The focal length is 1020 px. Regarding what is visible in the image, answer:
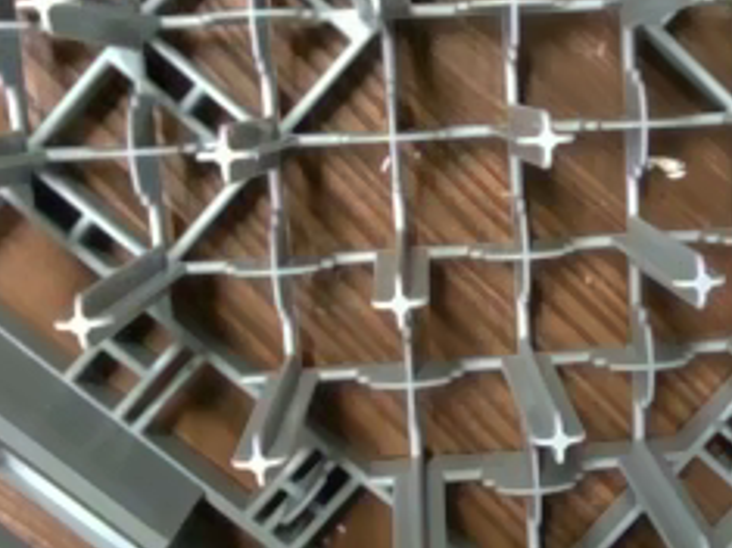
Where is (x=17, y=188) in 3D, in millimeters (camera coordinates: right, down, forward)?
(-102, -26, 322)

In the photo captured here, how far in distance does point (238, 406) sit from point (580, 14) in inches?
6.60

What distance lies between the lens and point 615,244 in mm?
309

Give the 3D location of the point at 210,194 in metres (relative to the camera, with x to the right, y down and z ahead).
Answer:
(-0.047, -0.025, 0.328)

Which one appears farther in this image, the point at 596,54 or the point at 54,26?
the point at 596,54

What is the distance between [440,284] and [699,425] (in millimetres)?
98

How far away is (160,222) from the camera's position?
0.327 meters

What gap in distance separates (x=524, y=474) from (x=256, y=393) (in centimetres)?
9.0

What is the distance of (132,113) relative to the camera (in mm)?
319

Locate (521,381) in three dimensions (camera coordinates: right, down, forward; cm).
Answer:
(4.7, 3.2, 30.3)

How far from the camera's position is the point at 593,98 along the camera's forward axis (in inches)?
12.46

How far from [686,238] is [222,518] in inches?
6.93

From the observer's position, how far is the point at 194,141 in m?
0.325

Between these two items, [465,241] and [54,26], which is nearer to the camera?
[54,26]

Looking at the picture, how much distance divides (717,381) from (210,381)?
16.7 centimetres

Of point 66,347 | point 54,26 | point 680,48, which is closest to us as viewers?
point 54,26

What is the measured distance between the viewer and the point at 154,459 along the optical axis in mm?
326

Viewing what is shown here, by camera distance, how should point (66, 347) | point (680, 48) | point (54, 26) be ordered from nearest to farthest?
point (54, 26)
point (680, 48)
point (66, 347)

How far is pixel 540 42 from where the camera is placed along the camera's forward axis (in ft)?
1.034

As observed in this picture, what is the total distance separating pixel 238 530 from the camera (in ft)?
1.115

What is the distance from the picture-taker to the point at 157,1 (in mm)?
310

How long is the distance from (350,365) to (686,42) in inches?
5.88
